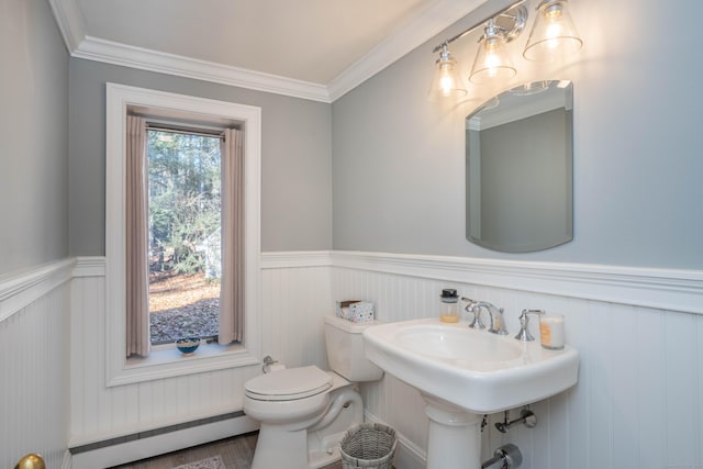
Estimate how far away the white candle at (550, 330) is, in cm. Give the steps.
Opposite edges: (552, 315), (552, 349)
Actual size ≈ 11.2 cm
Size in the image = 349 - 315 = 34 px
Focal length ≈ 380 px
Distance from the camera = focal length · actual size / size in the image = 380 · 11.2 / 34 = 125.2 cm
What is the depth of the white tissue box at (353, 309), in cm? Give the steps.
Opposite edges: (336, 311), (375, 311)
Actual size ≈ 22.6 cm
Size in the image = 375 - 336 = 39 px
Distance from the camera = focal length · actual size / size in the image = 380 · 22.6 / 39 = 220.2 cm
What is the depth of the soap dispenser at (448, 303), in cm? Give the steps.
Opposite edges: (449, 288), (449, 323)
Actual size ≈ 15.1 cm
Size in the image = 323 - 288 = 35 px
Distance from the camera = focal length · actual size / size in the image = 380 · 15.1 / 35 = 163.9 cm
